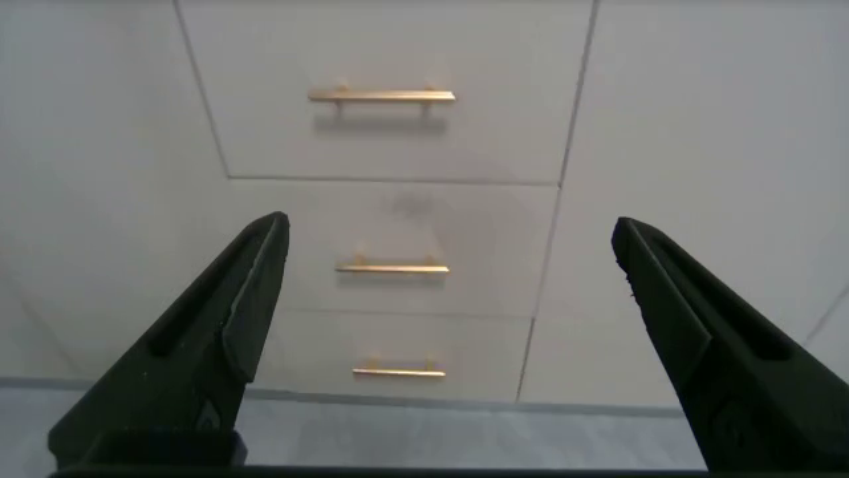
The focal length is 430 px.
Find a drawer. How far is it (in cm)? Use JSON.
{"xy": [487, 51], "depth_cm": 39.1}
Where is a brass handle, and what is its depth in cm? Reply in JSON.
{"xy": [340, 94], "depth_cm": 41.9}
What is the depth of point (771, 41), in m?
0.372
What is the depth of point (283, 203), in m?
0.510
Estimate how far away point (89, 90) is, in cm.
43.5
